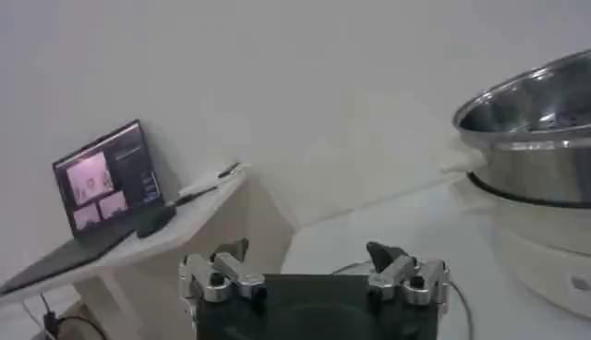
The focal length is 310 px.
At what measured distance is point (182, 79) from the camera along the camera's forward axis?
80.1cm

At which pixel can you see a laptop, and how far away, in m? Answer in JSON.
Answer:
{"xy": [106, 176], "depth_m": 0.901}

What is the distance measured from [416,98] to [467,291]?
428 mm

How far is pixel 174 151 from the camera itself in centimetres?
87.4

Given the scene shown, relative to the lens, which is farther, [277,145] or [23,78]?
[23,78]

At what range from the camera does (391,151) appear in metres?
0.736

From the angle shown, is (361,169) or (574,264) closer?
(574,264)

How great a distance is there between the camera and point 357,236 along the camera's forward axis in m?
0.680

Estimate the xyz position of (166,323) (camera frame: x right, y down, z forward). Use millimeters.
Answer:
(-444, 537, 1060)

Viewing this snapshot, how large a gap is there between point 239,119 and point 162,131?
24.1 cm

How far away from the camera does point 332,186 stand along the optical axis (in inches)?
31.45

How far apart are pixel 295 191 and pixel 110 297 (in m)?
0.807

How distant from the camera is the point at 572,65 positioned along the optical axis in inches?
16.21

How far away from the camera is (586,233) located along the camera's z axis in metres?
0.263

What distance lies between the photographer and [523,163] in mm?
277

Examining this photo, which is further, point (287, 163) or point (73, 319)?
point (73, 319)

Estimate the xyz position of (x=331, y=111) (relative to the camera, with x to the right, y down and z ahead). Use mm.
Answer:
(93, -143, 739)

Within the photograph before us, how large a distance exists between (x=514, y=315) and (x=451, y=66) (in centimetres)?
49.8
